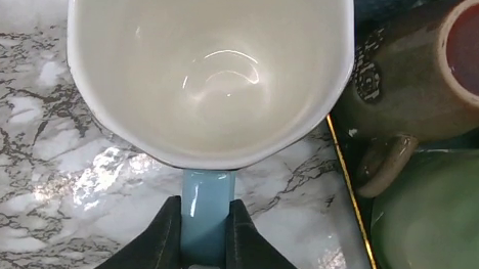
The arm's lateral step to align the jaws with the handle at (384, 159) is 3.2 inches right.
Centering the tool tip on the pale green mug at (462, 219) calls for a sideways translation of 3.8 inches right.
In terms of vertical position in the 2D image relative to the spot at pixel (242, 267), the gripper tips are further up.
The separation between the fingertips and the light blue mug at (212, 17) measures 2.7 inches.
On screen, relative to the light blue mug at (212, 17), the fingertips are lower.
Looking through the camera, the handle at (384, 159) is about 7.4 inches away.
